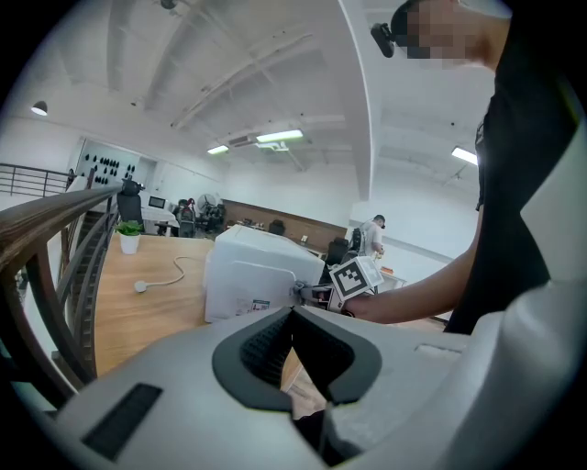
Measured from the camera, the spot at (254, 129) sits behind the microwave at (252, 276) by 2.8 meters.
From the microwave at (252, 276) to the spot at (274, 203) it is 4.1 meters.
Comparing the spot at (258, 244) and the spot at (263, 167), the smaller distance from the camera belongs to the spot at (258, 244).
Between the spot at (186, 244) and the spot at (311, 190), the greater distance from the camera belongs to the spot at (311, 190).
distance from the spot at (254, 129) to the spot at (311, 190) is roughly 2.3 meters
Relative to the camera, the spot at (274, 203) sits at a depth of 4.3 meters.
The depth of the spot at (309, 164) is 3.9 meters.
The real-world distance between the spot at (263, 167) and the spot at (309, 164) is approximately 1.7 meters.
